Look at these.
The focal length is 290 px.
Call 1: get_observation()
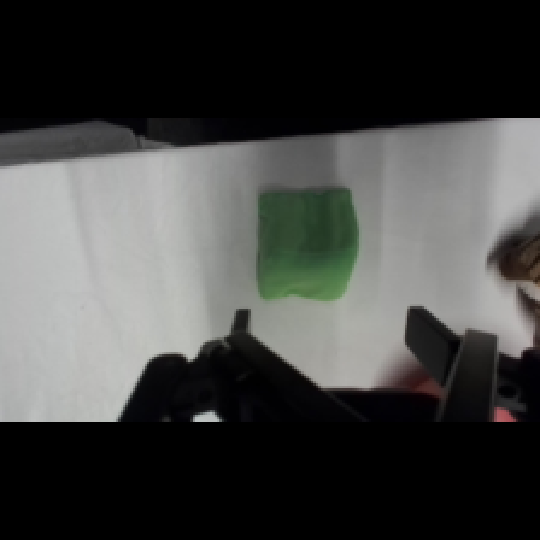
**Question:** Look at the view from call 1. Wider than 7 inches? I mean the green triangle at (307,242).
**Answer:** no

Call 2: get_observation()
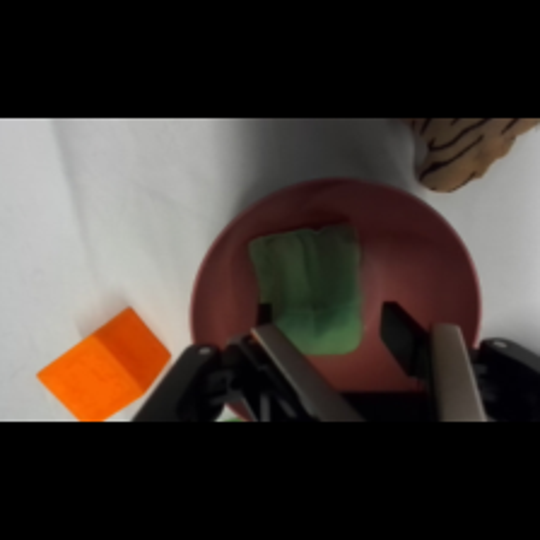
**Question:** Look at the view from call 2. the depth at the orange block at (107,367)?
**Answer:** The orange block at (107,367) sits about 8 inches away.

